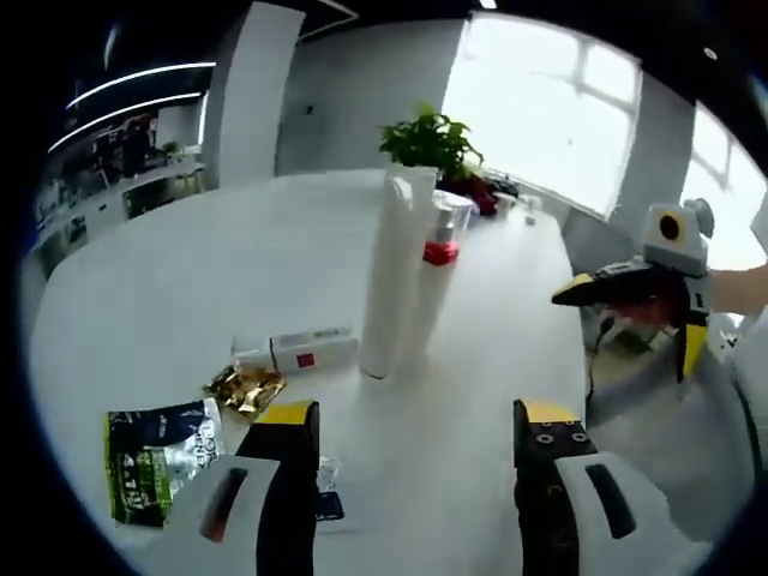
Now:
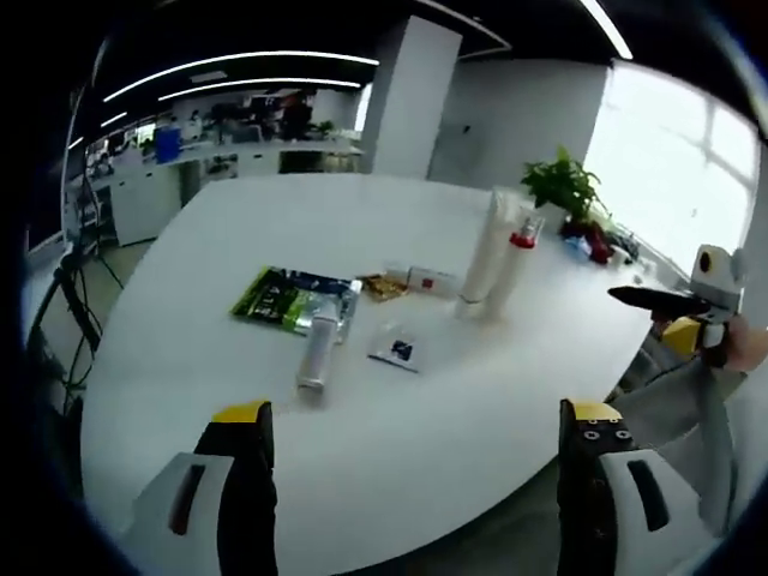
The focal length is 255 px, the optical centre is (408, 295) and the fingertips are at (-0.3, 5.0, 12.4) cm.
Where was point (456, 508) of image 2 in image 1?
out of view
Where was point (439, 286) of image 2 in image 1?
[325, 356]
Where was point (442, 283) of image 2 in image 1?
[327, 350]
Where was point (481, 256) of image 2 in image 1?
[382, 292]
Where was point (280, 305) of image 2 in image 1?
[145, 487]
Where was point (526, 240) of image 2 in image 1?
[446, 249]
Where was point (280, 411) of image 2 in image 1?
out of view
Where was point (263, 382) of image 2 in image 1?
out of view
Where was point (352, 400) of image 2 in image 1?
out of view
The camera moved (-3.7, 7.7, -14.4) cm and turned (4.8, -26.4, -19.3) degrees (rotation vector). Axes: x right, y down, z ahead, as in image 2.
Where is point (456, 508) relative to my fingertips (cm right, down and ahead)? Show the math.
In image 1: out of view, so can't triangulate
Estimated depth ≈ 15.0 cm
Right of the camera ≈ 3.9 cm
Down from the camera ≈ 17.3 cm
Offset = (right, down, depth) - fingertips = (3.9, 17.3, 15.0) - (-0.3, 5.0, 12.4) = (4.2, 12.3, 2.6) cm
Is that point where the fingertips would close? no
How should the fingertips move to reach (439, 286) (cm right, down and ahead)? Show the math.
In image 1: (325, 356)
Lens distortion: small
Corrected for the turn = (325, 356) rotated by (-4.8, 26.4, 19.3) degrees = (425, 364)
Parallax in y = 364 - 286 = 78 px
Pixels from centre = 364 - 295 = 69 px
Depth = (focal length × move down - pixels from centre × move ahead) / parallax = (255 × 7.7 - 69 × (-14.4)) / 78 = (1963.5 - (-993.6)) / 78 = 2957.1 / 78 = 37.9 cm
Right of the camera = (x - centre x) × depth / focal length = (439 - 408) × 37.9 / 255 = 4.6 cm
Down from the camera = (y - centre y) × depth / focal length = (286 - 295) × 37.9 / 255 = -1.3 cm
Offset = (right, down, depth) - fingertips = (4.6, -1.3, 37.9) - (-0.3, 5.0, 12.4) = (4.9, -6.3, 25.5) cm
Is that point where the fingertips would close? no
